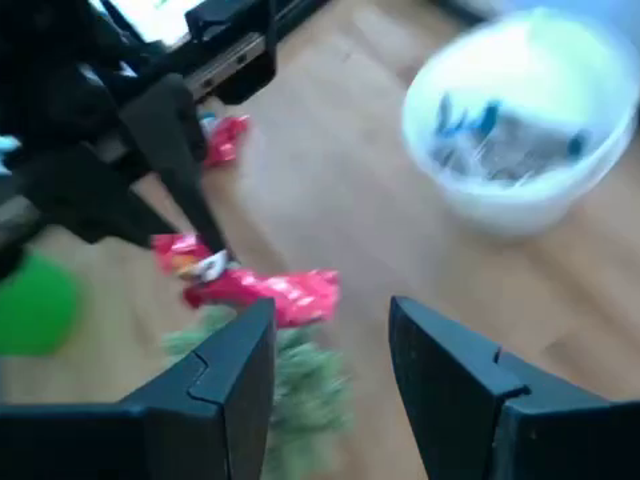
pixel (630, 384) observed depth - 30.9 centimetres.
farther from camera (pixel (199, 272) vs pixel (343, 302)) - Pixel (343, 302).
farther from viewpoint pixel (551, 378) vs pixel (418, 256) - Pixel (418, 256).
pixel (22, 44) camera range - 14.5 centimetres.
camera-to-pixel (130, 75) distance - 17.3 centimetres.
